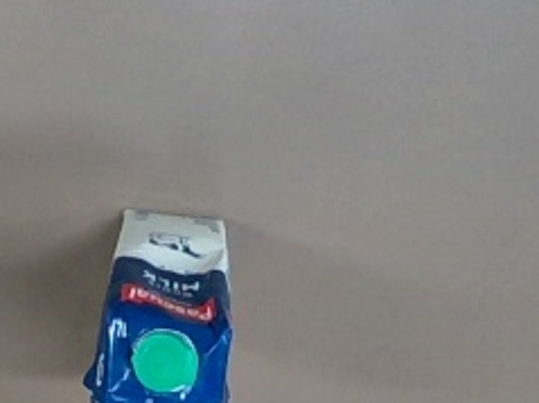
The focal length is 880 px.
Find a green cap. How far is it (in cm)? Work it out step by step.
Location: (168, 359)
Edges: (134, 362), (197, 362)
Size in pixels = 197 - 134 = 63 px
True size ≈ 3.4 cm
Distance from the camera = focal length * true size / size in pixels = 880 * 3.4 / 63 = 47.5 cm
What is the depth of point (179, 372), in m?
0.464
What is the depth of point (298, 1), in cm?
63.3
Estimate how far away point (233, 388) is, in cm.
67.8
